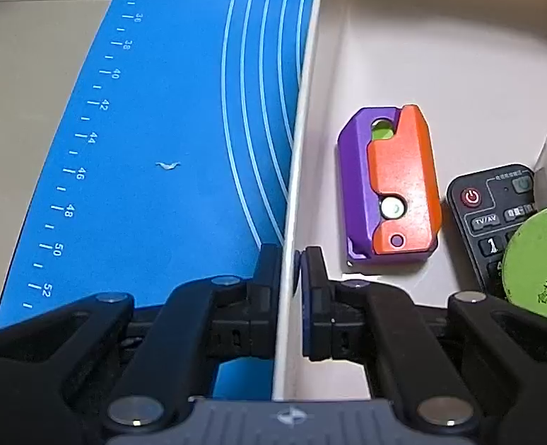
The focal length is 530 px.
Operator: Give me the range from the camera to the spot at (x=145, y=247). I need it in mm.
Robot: Roughly 235mm from the viewpoint.
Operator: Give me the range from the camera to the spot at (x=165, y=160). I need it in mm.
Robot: Roughly 249mm from the viewpoint.
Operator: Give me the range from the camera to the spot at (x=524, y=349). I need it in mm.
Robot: Roughly 79mm from the viewpoint.
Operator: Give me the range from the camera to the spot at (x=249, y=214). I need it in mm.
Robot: Roughly 241mm from the viewpoint.
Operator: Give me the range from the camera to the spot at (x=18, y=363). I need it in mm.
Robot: Roughly 70mm from the viewpoint.
